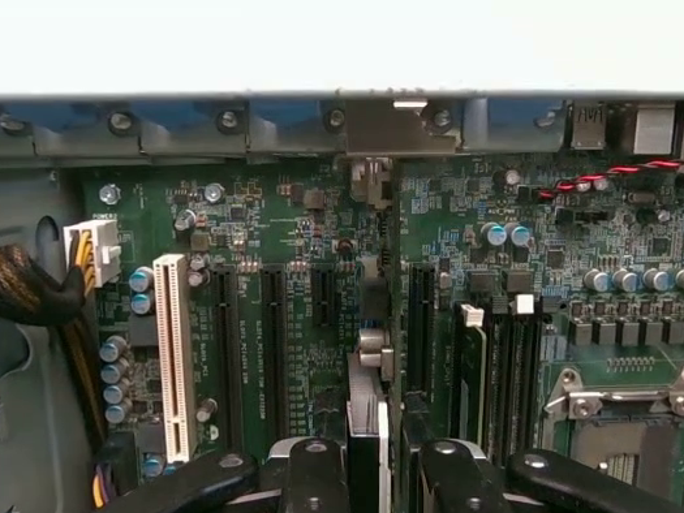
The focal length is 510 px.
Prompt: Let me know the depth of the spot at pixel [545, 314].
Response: Looks like 205 millimetres.

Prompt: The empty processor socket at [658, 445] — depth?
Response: Depth: 232 millimetres.

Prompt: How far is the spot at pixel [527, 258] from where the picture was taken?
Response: Estimated at 216 millimetres.

